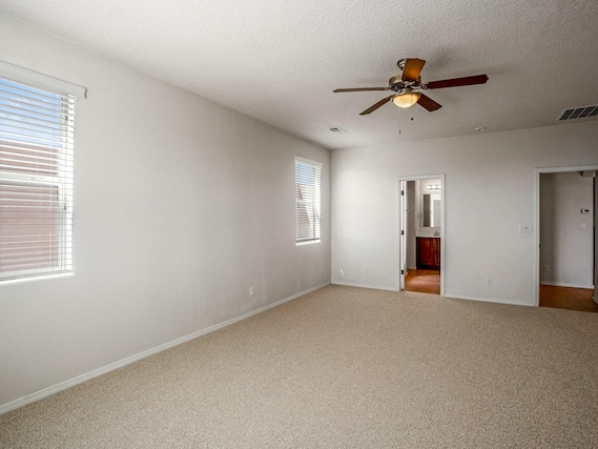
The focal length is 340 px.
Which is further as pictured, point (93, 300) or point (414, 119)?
point (414, 119)

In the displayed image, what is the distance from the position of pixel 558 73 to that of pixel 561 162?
7.70ft

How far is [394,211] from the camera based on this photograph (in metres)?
6.14

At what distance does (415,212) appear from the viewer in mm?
8794

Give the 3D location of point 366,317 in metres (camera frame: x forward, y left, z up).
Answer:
(4.57, -0.90, -1.24)

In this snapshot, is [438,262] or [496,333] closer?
[496,333]

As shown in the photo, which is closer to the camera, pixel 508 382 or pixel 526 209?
pixel 508 382

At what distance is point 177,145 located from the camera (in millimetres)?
3562

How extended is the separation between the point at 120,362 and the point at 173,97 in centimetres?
261

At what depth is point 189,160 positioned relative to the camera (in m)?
3.71

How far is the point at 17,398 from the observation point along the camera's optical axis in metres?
2.39

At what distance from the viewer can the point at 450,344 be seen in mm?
3573

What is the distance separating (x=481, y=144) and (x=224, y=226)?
14.0ft

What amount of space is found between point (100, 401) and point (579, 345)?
446 centimetres

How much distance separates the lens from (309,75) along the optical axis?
3.28m

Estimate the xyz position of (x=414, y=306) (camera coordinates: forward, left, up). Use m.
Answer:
(5.12, -1.74, -1.23)

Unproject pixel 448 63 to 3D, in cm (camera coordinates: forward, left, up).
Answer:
(301, -132, 142)

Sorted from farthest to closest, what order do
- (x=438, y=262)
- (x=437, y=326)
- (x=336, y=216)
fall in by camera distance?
(x=438, y=262) → (x=336, y=216) → (x=437, y=326)

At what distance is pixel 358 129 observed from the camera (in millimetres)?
5220

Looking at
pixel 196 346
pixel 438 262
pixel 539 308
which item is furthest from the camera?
pixel 438 262

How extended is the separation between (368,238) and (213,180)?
11.1 ft

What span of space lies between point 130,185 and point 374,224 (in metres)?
4.37

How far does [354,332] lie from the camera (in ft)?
12.9
